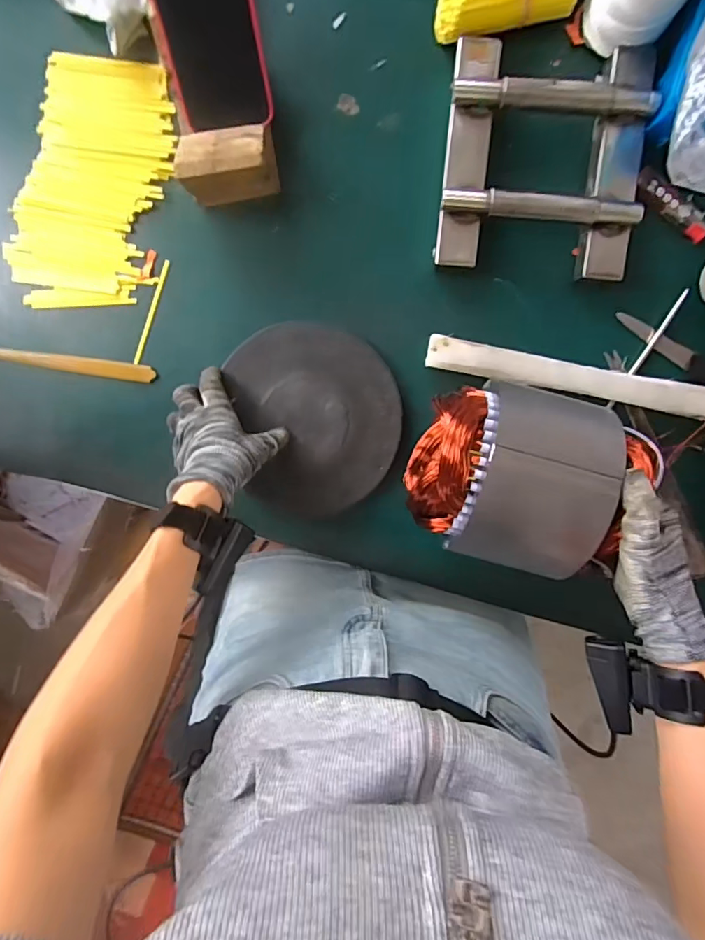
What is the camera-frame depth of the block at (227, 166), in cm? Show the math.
Edges: (174, 167), (277, 168)
Real span parallel to the image plane ~ 9.6 cm
Span in the image = sqrt((277 - 174)**2 + (168 - 167)**2) = 103 px
Focal length ~ 510 px
Distance = focal length * real span / span in the image = 510 * 9.6 / 103 = 47.5 cm
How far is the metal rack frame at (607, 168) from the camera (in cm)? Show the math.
Edges: (621, 49), (619, 281)
Real span parallel to the image plane ~ 21.5 cm
Span in the image = sqrt((621 - 619)**2 + (281 - 49)**2) = 232 px
Distance = focal length * real span / span in the image = 510 * 21.5 / 232 = 47.3 cm
